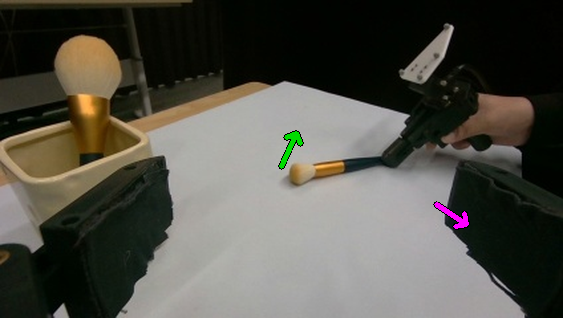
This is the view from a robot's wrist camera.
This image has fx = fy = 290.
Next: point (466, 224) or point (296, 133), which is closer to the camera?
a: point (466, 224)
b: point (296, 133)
a
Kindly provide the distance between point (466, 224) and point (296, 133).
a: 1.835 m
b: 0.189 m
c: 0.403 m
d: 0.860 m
c
